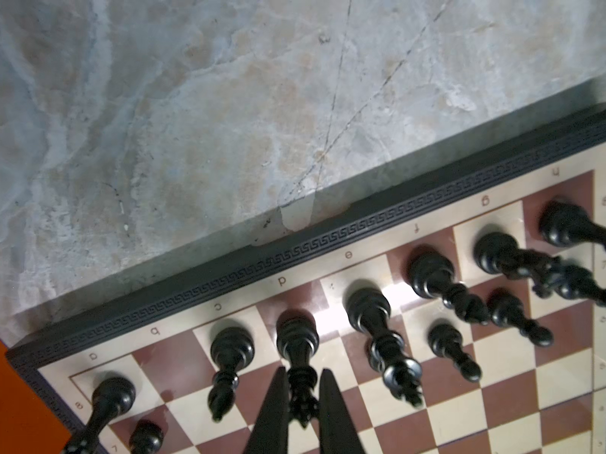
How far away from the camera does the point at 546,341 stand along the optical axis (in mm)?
103

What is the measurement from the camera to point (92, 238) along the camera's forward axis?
0.382 ft

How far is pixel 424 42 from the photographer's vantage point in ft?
0.35

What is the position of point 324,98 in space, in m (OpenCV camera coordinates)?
(0.009, -0.050, 0.109)

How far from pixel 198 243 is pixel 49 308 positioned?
8.1 centimetres

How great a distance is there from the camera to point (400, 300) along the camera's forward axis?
119 mm

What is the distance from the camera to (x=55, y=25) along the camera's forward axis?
0.10m

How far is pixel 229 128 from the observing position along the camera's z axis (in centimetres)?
10.9

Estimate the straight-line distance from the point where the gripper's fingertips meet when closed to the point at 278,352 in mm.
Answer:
31

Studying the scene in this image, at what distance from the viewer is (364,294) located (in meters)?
0.11

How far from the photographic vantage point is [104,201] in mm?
113

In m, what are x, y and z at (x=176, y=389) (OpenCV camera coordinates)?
(-0.062, 0.075, 0.123)

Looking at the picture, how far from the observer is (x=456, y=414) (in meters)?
0.14

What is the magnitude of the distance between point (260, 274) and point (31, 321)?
0.394 feet

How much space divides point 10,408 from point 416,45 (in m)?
0.24

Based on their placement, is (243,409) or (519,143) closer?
(519,143)

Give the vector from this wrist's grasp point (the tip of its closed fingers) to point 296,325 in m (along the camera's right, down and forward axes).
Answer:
(-0.001, -0.012, 0.020)

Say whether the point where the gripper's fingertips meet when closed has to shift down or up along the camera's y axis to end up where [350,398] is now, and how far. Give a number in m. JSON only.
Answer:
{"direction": "down", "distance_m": 0.032}

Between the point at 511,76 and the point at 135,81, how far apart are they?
157mm

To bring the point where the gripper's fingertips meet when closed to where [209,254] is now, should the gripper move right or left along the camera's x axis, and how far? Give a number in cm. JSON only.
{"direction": "left", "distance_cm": 4.4}

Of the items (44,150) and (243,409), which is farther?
(243,409)

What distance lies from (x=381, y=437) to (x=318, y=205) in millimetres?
129

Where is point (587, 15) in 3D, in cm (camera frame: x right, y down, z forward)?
(11.7, -8.2, 10.9)

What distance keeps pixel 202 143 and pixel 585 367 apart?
22.8 cm

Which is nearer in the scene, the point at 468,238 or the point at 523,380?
the point at 468,238
